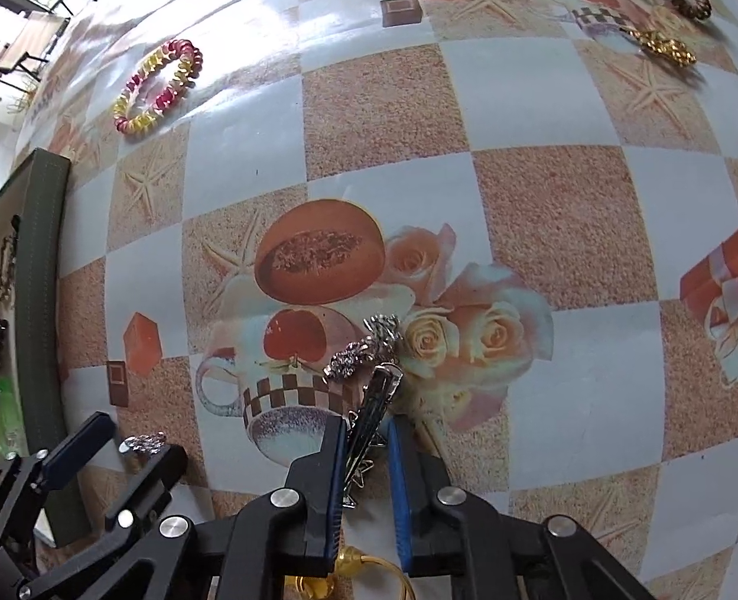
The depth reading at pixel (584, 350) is 11.2cm.
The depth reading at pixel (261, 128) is 15.2cm.
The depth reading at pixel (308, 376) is 13.5cm.
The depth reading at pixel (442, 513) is 6.7cm.
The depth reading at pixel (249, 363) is 14.2cm.
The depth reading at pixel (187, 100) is 16.9cm.
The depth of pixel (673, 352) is 10.2cm.
